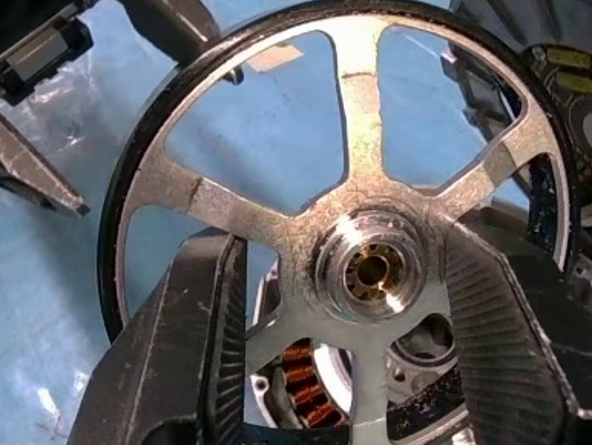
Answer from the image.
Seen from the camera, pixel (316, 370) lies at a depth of 16 cm.
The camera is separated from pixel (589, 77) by 12 cm.
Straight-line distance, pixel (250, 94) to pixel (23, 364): 15 cm.
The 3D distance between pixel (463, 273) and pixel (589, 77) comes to 6 cm.
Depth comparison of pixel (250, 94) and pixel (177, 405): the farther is pixel (250, 94).
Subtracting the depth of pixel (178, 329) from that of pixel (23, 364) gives 13 cm.
